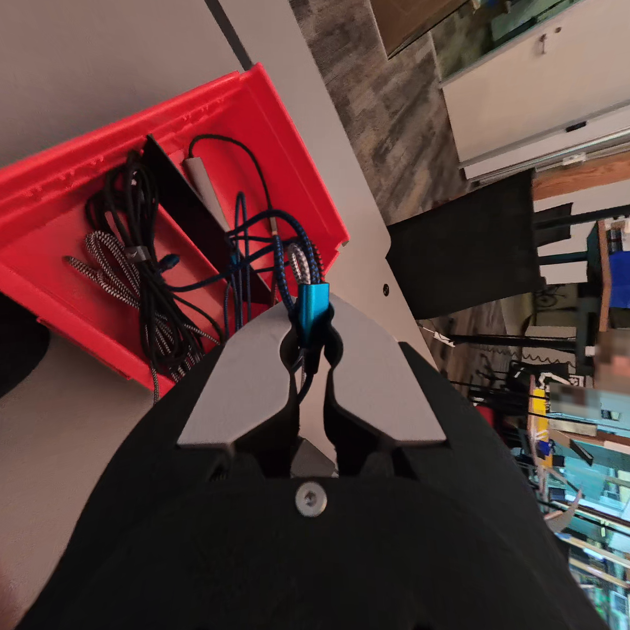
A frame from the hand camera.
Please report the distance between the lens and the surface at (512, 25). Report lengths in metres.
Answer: approximately 3.9 metres
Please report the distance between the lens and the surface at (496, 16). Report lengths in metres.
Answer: approximately 3.9 metres
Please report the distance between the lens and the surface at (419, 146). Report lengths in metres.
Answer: approximately 2.6 metres
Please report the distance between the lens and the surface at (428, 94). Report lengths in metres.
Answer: approximately 2.8 metres
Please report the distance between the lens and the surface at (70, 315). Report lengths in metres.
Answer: approximately 0.2 metres
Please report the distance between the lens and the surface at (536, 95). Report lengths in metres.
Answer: approximately 2.8 metres
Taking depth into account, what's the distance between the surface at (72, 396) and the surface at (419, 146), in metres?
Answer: approximately 3.2 metres
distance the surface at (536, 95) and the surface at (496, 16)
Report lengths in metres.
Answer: approximately 2.4 metres
